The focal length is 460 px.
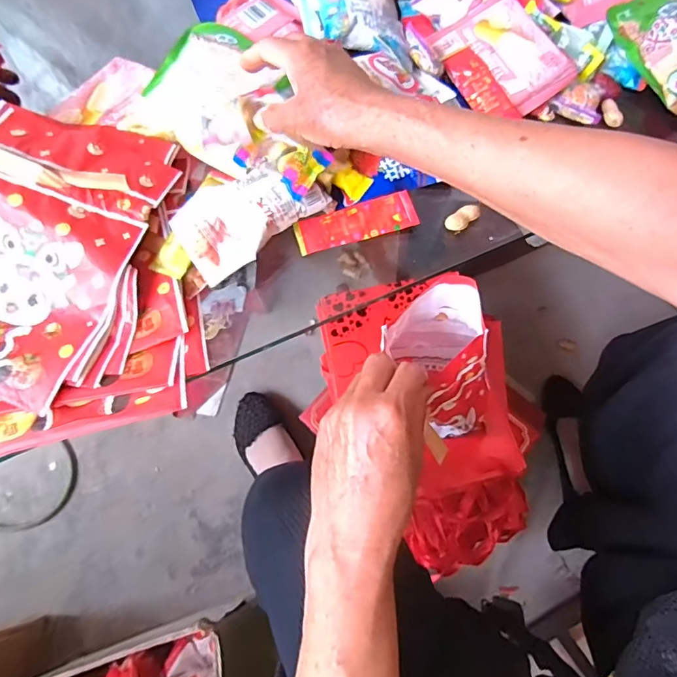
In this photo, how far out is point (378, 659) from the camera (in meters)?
0.28

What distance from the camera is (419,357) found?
47.6cm

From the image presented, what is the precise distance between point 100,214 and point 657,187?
15.52 inches

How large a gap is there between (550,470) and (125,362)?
26.45 inches

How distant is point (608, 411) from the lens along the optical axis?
20.35 inches

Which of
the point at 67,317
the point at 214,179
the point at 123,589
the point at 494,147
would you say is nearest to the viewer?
the point at 494,147

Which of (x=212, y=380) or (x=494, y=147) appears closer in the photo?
(x=494, y=147)

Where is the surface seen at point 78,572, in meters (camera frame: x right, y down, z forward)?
(-0.377, 0.341, 0.801)

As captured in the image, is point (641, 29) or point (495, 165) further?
point (641, 29)

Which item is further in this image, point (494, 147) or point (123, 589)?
point (123, 589)

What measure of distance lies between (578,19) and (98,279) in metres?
0.56

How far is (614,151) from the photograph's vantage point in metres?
0.20

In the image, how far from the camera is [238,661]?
1.573 feet

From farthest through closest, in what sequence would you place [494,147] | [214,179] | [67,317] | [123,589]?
1. [123,589]
2. [214,179]
3. [67,317]
4. [494,147]

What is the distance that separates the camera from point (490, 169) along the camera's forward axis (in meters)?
0.24

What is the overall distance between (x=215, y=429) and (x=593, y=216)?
75.1cm

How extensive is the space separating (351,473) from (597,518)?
380 mm

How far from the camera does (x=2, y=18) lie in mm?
758

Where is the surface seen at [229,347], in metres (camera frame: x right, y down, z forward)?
(-0.197, 0.010, 0.916)

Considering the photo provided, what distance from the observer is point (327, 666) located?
0.28m

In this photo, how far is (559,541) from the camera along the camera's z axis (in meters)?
0.59

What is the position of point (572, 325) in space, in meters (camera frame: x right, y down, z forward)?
(0.452, -0.027, 0.835)

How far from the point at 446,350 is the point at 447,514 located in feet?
0.61
